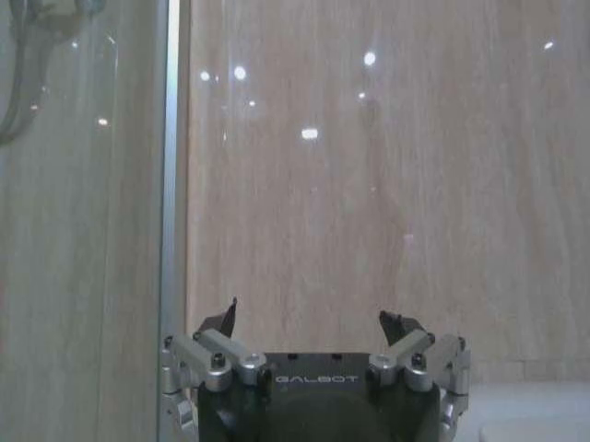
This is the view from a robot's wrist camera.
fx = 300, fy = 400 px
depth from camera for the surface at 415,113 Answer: Approx. 56.5 cm
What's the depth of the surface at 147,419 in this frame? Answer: Approx. 48.1 cm
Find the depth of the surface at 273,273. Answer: Approx. 54.5 cm
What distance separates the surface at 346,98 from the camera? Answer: Approx. 58.1 cm
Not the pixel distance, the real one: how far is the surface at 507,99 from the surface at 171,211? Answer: Approx. 63.5 cm
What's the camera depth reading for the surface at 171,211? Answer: Approx. 53.9 cm
